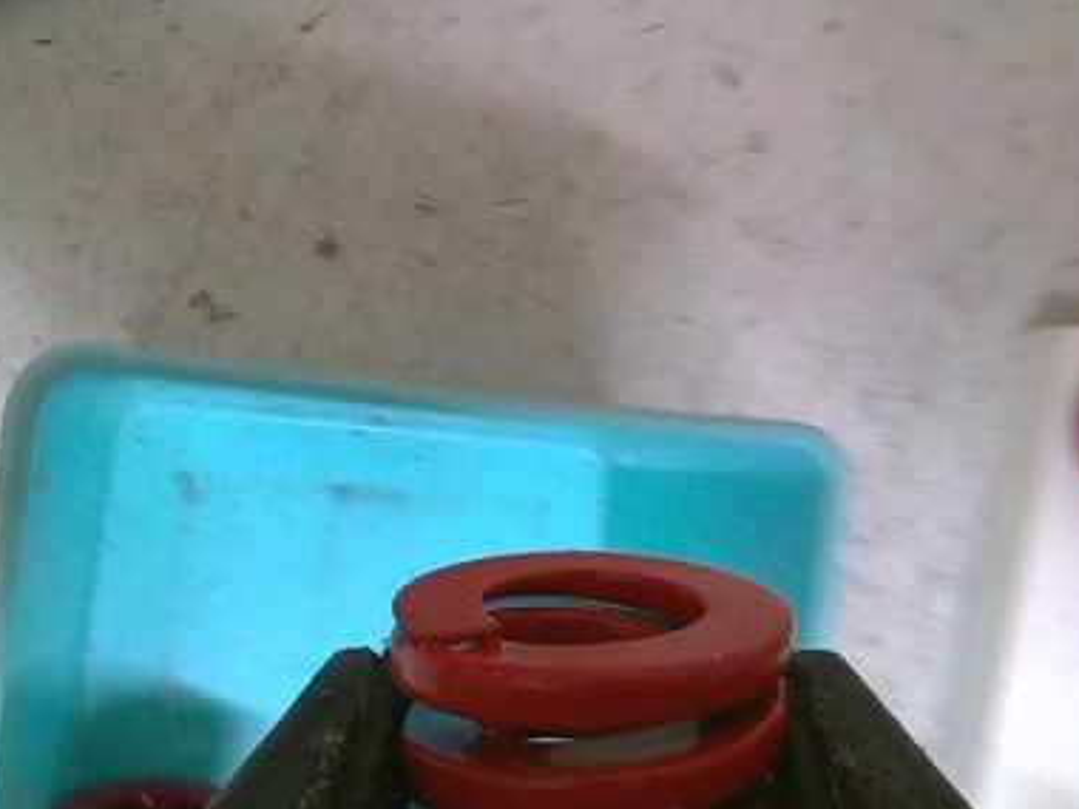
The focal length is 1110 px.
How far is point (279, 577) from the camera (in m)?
0.198
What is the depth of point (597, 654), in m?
0.083
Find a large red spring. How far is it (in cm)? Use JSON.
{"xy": [594, 725], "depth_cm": 7.8}
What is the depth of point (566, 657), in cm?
8.3
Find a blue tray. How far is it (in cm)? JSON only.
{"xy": [211, 526], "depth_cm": 19.4}
